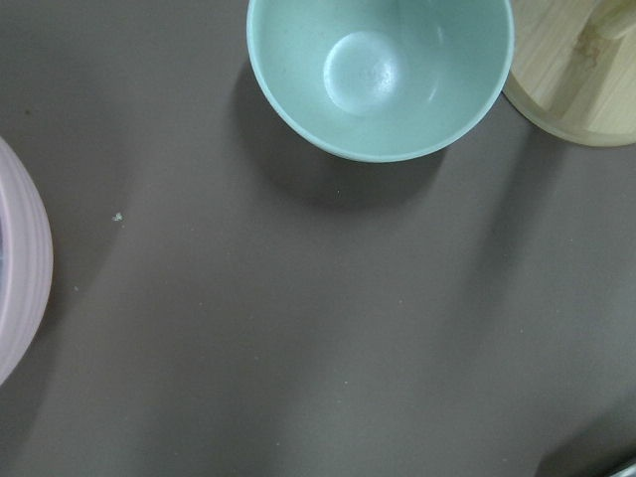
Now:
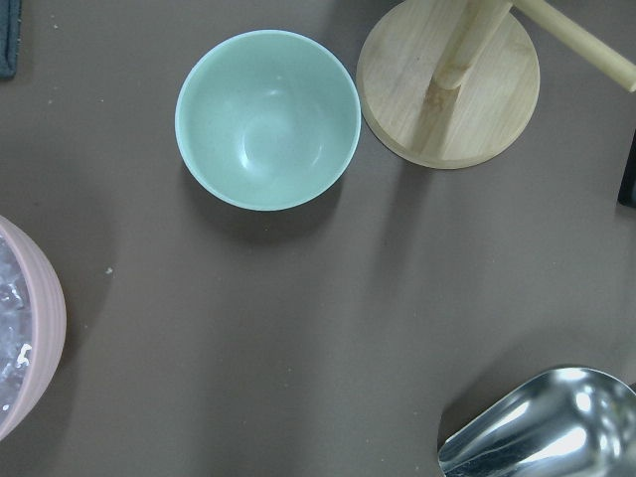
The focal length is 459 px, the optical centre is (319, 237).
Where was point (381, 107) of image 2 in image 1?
[516, 49]
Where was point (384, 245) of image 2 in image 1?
[492, 235]
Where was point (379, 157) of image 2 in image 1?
[500, 116]
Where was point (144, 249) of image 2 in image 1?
[169, 196]
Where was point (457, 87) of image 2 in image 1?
[620, 38]
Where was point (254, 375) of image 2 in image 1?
[299, 383]
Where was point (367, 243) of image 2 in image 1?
[470, 229]
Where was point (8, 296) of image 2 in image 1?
out of view
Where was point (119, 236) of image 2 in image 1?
[137, 172]
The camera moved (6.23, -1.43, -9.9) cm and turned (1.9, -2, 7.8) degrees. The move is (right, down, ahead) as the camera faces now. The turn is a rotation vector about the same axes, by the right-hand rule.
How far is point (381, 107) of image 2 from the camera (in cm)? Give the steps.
Same point in image 1: (516, 49)
Lens distortion: small
Corrected for the turn = (516, 49) rotated by (-1.9, 2, -7.8) degrees = (506, 38)
Shift in x = 506 - 381 = 125 px
Pixels from centre = 506 - 319 = 187 px
Depth = (focal length * move right - pixels from centre * move ahead) / shift = (459 * 6.23 - 187 * (-9.9)) / 125 = (2859.57 - (-1851.3)) / 125 = 4710.87 / 125 = 37.7 cm
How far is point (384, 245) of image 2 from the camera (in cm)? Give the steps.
Same point in image 1: (492, 235)
Lens distortion: small
Corrected for the turn = (492, 235) rotated by (-1.9, 2, -7.8) degrees = (510, 225)
Shift in x = 510 - 384 = 126 px
Pixels from centre = 510 - 319 = 191 px
Depth = (focal length * move right - pixels from centre * move ahead) / shift = (459 * 6.23 - 191 * (-9.9)) / 126 = (2859.57 - (-1890.9)) / 126 = 4750.47 / 126 = 37.7 cm
